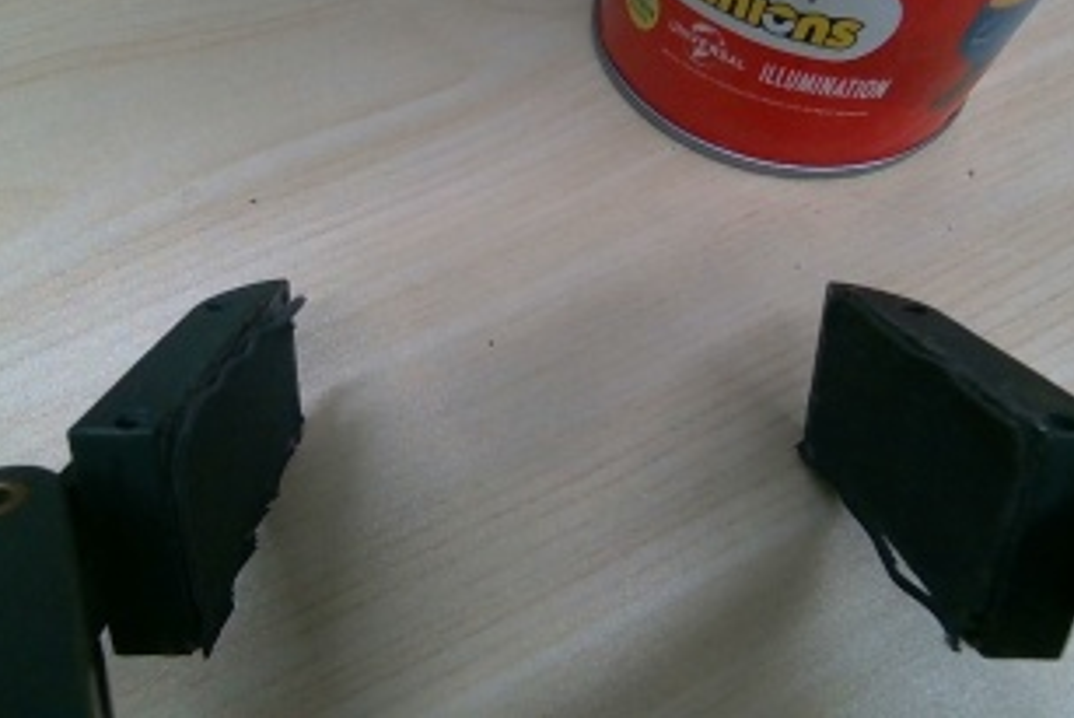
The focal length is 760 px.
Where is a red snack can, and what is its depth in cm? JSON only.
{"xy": [816, 1], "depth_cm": 9.8}
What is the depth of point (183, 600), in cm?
6.2
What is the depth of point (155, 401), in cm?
6.3
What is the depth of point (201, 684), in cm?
8.9
